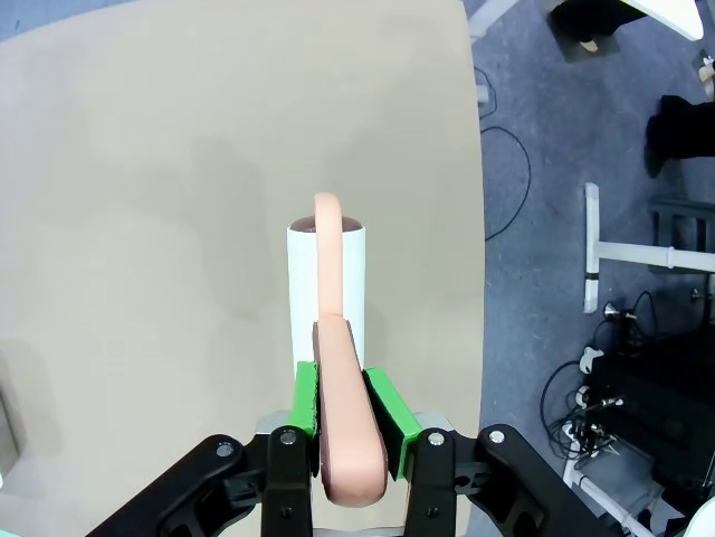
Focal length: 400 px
From the lens, pixel (67, 286) is about 31.4cm away.
The camera is separated from pixel (220, 147) by 32.4cm.
The picture puts pixel (379, 31) at a depth of 33.1cm.
